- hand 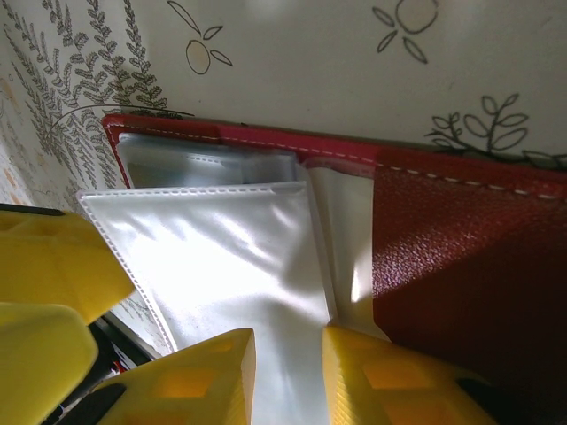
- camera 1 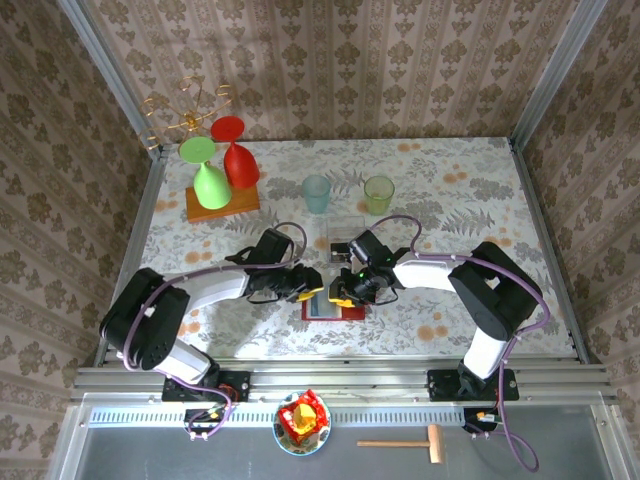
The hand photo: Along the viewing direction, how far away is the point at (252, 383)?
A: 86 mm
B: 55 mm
A: 86 mm
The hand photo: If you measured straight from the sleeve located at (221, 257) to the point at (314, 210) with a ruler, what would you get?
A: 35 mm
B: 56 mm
A: 35 mm
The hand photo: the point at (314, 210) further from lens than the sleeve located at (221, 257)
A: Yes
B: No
B: No
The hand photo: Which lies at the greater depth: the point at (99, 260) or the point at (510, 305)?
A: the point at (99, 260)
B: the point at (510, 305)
A: the point at (99, 260)
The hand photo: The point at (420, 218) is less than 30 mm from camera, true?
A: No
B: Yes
A: No
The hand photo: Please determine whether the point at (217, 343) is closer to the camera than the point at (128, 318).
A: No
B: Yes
B: Yes
